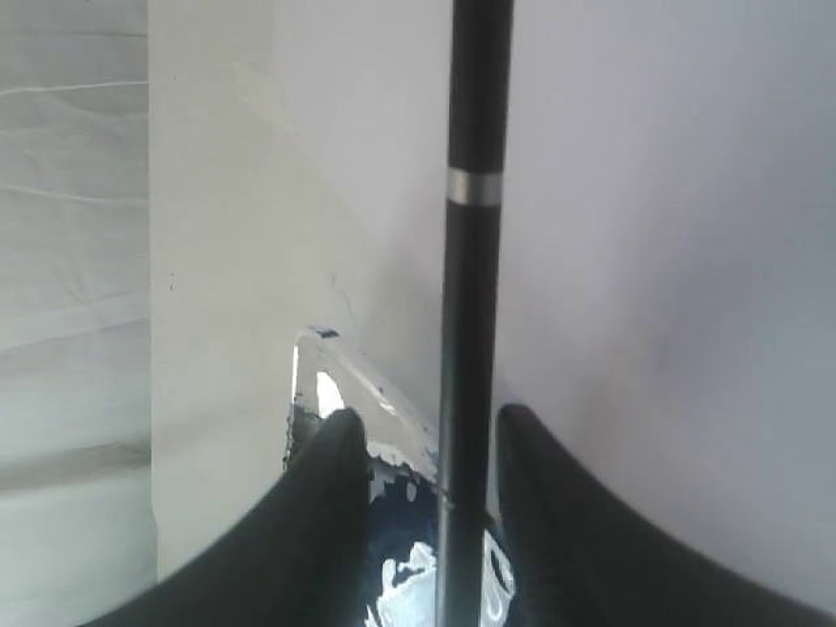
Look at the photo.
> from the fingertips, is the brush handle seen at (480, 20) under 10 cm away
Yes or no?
Yes.
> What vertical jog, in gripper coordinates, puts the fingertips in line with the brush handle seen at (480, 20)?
7.7 cm up.
